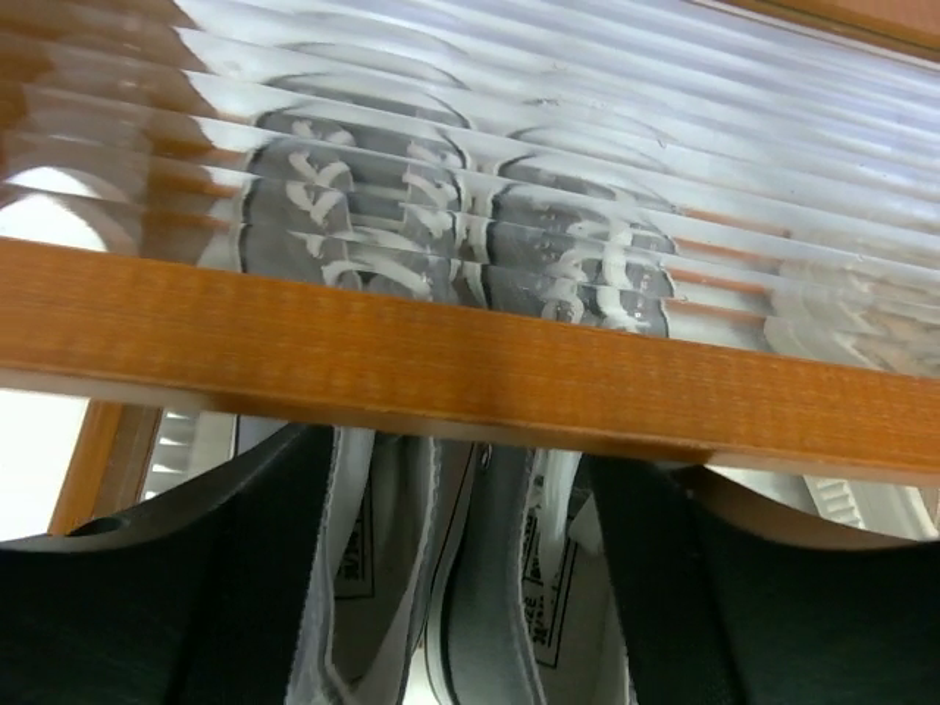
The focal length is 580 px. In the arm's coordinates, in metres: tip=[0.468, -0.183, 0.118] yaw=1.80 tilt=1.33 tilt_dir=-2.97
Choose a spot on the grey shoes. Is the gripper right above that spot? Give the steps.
Grey shoes: at (385, 501)
Going straight down, the gripper lands at: (458, 426)
Error right in the image ≈ -0.015 m
Error up in the image ≈ -0.014 m
Image right, in the arm's axes = (cos(yaw), sin(yaw)) = (cos(1.80), sin(1.80)) = (-0.227, 0.974)
Image up, in the arm's axes = (-sin(yaw), cos(yaw)) = (-0.974, -0.227)
Move = error right × image right + error up × image up = -0.015 × (-0.227, 0.974) + (-0.014) × (-0.974, -0.227) = (0.017, -0.011) m
Target = tip + move = (0.468, -0.183) + (0.017, -0.011) = (0.485, -0.194) m
Distance to move = √(0.017² + (-0.011)²) = 0.02025 m
Lined up (within 0.02 m)? 0.02025 ≥ 0.02, so no
